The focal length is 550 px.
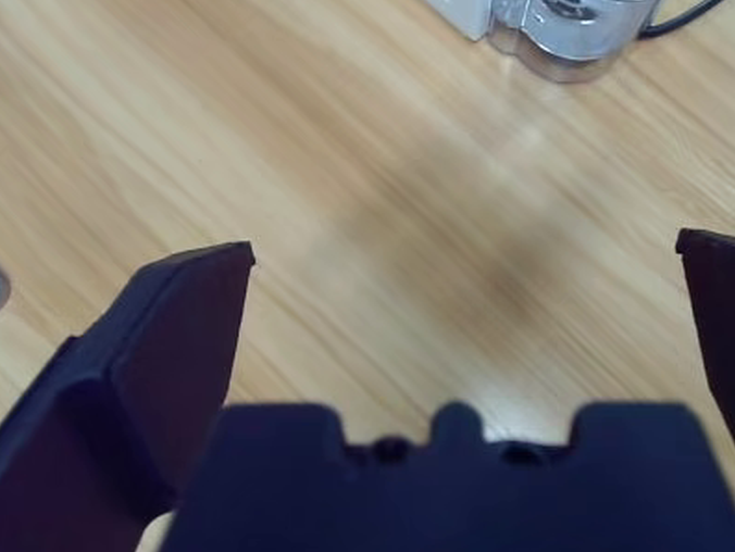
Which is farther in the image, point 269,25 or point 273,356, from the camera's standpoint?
point 269,25

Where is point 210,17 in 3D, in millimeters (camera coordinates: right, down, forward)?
(-89, -148, 332)

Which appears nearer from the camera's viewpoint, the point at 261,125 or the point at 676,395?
the point at 676,395

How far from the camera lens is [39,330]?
0.313 metres

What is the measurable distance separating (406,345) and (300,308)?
0.059 metres

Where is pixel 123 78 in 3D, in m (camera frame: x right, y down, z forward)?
(-0.135, -0.110, 0.331)

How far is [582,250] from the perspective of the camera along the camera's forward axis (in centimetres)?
28.2

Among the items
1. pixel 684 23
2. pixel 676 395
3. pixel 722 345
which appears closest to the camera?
pixel 722 345

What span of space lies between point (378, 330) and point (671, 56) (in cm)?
22.7

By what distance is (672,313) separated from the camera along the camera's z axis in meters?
0.270

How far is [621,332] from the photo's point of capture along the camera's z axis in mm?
272

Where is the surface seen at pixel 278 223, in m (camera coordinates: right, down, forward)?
(-0.047, -0.028, 0.306)

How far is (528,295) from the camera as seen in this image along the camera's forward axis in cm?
28.2

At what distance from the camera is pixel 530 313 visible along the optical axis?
280mm

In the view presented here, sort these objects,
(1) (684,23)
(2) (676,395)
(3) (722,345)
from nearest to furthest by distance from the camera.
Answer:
1. (3) (722,345)
2. (2) (676,395)
3. (1) (684,23)

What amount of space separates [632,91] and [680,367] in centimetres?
15.5

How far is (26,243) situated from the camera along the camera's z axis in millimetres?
322

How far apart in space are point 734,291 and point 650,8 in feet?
0.732

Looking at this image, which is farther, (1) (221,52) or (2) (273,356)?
(1) (221,52)

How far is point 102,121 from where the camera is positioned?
0.329 meters

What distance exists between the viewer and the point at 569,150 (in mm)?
291

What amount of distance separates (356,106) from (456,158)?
6.3 centimetres

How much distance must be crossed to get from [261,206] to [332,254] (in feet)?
0.154
